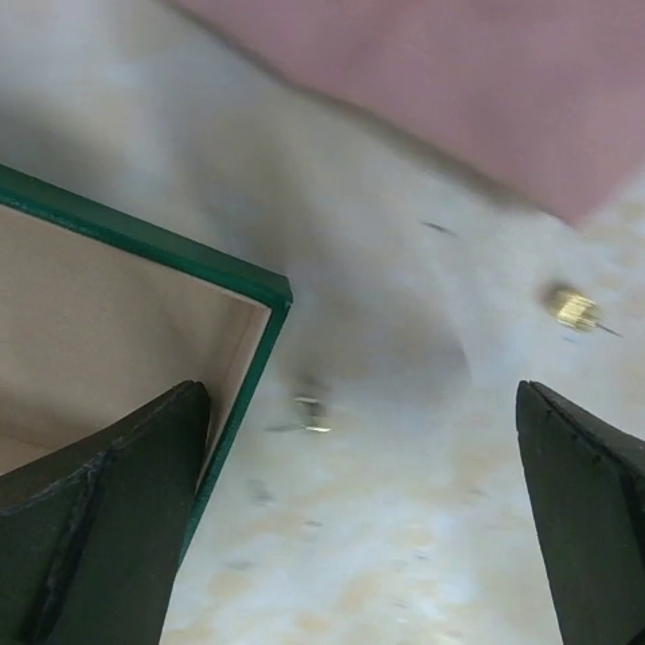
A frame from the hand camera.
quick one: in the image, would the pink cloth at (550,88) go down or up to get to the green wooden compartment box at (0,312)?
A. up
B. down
B.
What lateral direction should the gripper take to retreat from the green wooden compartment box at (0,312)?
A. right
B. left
A.
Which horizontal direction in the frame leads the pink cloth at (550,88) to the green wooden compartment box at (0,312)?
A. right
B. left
B.
